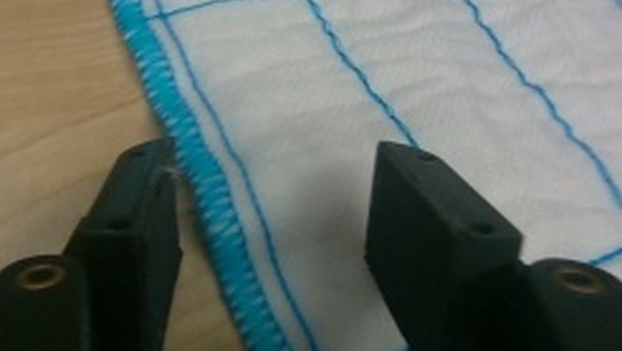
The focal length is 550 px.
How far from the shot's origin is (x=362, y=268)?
114mm

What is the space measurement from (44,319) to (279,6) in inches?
4.34

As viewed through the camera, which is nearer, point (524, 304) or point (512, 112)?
point (524, 304)

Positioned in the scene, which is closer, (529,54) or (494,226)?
(494,226)

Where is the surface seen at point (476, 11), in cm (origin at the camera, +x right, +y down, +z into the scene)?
(4.6, -4.7, 16.4)

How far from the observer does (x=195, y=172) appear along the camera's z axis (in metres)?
0.115

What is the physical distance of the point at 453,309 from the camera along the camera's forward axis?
7.4cm

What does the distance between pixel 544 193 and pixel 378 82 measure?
46 mm

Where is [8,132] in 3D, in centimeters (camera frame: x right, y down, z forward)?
(-6.4, -0.9, 10.8)

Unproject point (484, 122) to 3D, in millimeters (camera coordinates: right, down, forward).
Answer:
(42, -13, 143)

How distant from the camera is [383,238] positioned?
3.68 inches

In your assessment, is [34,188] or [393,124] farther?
[393,124]

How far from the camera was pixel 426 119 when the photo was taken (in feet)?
0.455

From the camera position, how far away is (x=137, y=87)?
0.400 feet

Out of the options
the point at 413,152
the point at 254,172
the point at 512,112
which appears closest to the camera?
the point at 413,152

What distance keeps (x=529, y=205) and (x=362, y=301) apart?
0.159 ft

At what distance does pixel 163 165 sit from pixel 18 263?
3.0 cm

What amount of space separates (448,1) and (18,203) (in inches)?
5.00

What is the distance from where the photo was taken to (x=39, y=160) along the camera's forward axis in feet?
0.350

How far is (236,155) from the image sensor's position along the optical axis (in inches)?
4.71

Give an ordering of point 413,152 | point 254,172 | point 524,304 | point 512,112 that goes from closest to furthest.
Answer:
point 524,304 → point 413,152 → point 254,172 → point 512,112

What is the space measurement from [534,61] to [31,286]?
0.464 ft

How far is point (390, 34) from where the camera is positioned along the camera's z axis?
0.494 ft
